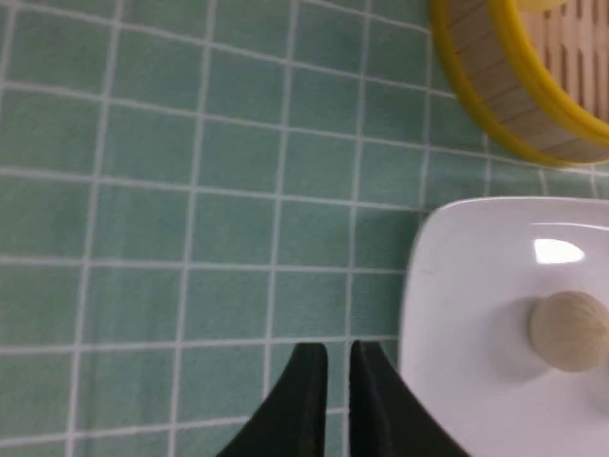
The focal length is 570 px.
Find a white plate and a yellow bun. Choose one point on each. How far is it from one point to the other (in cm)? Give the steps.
White plate: at (507, 251), depth: about 37.3 cm
Yellow bun: at (572, 322), depth: about 34.7 cm
Difference in the image plane: about 5.2 cm
Depth difference = 37.3 - 34.7 = 2.6 cm
Straight-line distance = sqrt(difference in the image plane^2 + depth difference^2) = sqrt(5.2^2 + 2.6^2) = 5.8 cm
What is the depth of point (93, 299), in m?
0.280
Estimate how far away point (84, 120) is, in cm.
28.7
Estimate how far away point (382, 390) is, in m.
0.094
